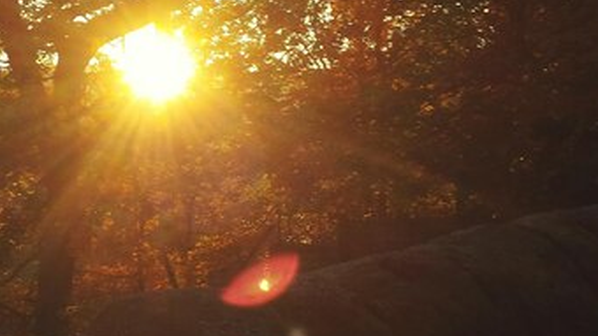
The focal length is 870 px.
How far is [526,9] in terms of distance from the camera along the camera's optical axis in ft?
40.0

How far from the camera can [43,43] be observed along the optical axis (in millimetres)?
13839

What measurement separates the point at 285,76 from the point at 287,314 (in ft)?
38.5

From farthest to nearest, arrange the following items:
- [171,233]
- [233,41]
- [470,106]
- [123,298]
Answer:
[171,233] > [233,41] > [470,106] > [123,298]

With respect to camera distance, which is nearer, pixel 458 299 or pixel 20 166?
pixel 458 299

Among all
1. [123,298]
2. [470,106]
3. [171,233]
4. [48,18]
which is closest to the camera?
[123,298]

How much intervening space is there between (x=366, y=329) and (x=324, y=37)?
13494mm

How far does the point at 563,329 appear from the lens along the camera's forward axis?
5497 millimetres

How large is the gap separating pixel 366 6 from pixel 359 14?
3.50 ft

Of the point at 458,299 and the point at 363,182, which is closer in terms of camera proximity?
the point at 458,299

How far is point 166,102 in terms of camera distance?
1771 cm

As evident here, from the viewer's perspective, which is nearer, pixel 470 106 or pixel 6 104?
pixel 470 106

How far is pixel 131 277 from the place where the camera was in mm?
22769

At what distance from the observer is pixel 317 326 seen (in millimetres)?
4455

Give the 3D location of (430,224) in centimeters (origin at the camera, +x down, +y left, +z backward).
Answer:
(77, -177, -1206)

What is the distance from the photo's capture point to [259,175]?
49.0 feet

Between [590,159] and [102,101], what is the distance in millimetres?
8289

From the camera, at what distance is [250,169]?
50.5 ft

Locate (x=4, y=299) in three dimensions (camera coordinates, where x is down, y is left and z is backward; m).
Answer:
(3.19, 7.12, -20.36)

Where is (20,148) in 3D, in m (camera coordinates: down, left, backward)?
(-0.33, 4.71, -14.33)

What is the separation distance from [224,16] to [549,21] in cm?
717

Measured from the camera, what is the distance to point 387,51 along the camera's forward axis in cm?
1549

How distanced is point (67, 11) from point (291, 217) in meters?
5.17
